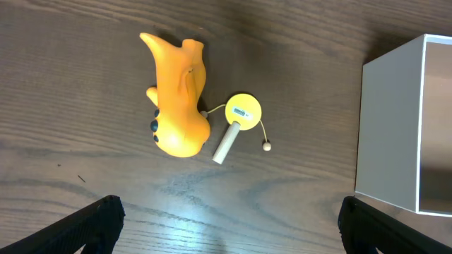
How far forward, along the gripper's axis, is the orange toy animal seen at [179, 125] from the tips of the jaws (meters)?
0.156
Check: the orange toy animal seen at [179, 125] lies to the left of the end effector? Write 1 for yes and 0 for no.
1
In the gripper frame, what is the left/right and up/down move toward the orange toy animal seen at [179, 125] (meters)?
left 0.052, then down 0.037
